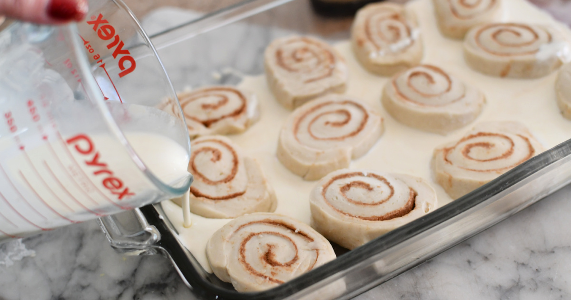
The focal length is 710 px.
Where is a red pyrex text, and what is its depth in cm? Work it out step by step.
Location: (102, 166)
Endpoints: (74, 136), (126, 197)
Apparent size = √((126 - 74)² + (197 - 136)²) = 80 px
Real size ≈ 3.7 cm
Distance from the camera = focal length × real size / apparent size = 710 × 3.7 / 80 = 32.8 cm
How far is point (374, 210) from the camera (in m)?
0.42
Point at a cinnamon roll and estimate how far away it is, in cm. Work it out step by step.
Location: (265, 251)
Endpoints: (207, 256), (330, 245)
Apparent size = √((330 - 207)² + (256 - 245)²) = 123 px
Real size ≈ 7.1 cm
Distance from the camera = focal length × real size / apparent size = 710 × 7.1 / 123 = 41.0 cm
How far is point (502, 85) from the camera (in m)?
0.53
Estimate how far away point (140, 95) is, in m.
0.43
